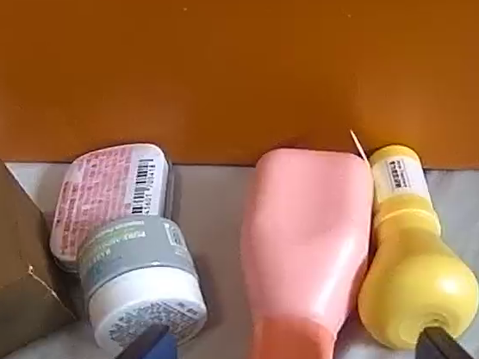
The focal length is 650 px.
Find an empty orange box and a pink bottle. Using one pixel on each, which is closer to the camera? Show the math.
Empty orange box: at (188, 36), depth ≈ 22.0 cm
Pink bottle: at (304, 260), depth ≈ 19.5 cm
Depths: 19.5 < 22.0
Closer to the camera: pink bottle
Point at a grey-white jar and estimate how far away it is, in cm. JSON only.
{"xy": [140, 286], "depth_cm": 19.7}
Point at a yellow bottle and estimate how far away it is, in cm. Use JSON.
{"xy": [415, 269], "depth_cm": 19.2}
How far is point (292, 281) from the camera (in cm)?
19.3
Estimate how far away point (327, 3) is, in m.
0.204
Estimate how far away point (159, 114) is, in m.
0.252
